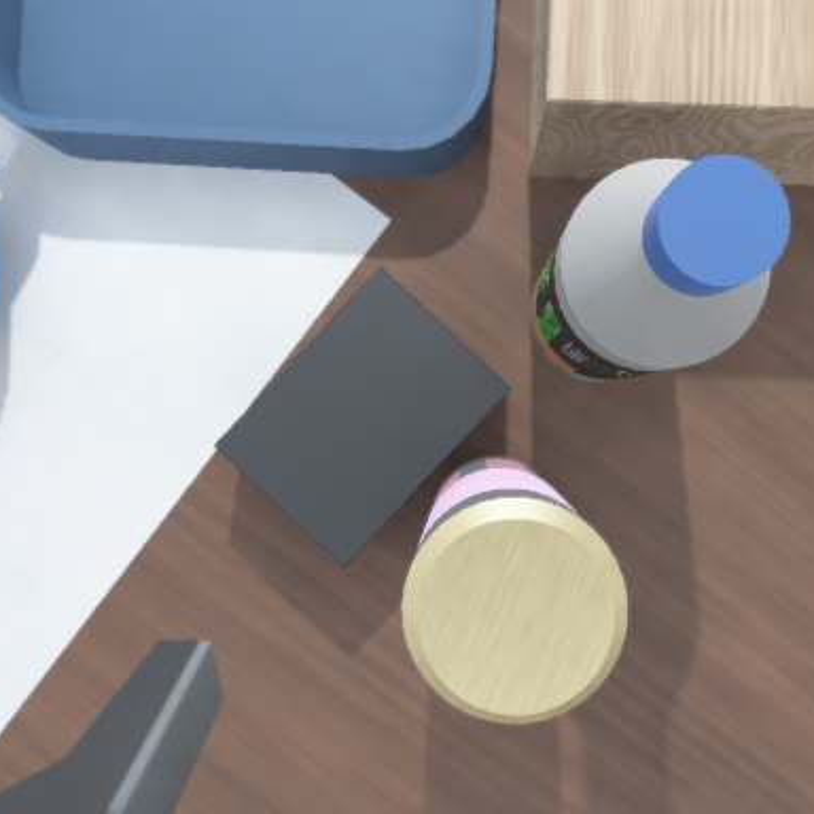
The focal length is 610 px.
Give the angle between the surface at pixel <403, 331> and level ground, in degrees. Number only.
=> 0
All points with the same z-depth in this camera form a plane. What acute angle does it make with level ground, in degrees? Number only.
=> 6
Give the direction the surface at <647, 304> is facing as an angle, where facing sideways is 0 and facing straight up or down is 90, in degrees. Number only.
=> 34
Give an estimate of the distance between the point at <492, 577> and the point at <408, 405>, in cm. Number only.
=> 11.3
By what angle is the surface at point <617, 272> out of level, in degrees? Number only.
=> 56
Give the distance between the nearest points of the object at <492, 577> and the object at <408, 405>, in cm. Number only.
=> 0.6
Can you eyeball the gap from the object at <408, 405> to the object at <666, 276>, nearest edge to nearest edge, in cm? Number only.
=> 2.3
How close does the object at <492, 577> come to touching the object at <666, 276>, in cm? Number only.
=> 4.4
